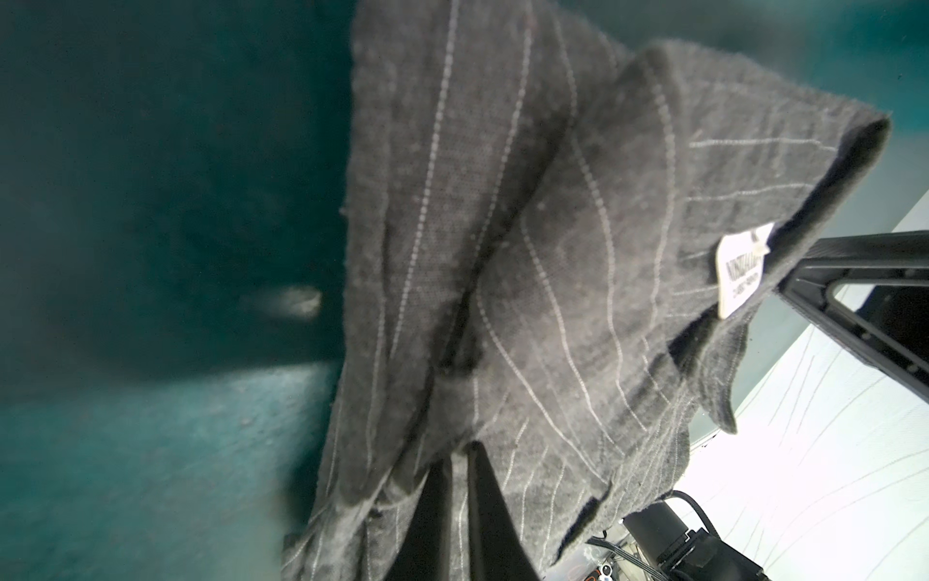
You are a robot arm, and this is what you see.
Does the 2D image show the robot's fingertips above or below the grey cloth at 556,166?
below

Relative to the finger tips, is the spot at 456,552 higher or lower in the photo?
lower

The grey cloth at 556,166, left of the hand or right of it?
right

